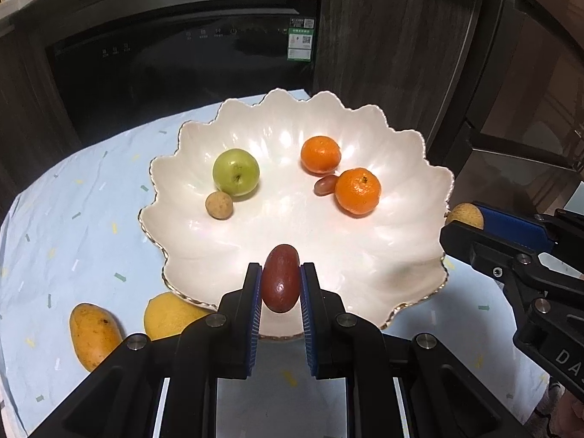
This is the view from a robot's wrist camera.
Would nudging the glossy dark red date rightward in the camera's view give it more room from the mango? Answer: yes
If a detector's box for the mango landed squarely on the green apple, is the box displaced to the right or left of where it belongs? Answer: right
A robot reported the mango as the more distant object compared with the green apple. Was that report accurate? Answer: no
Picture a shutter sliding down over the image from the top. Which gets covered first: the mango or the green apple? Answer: the green apple
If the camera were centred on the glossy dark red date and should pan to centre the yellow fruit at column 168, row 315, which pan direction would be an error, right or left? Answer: right
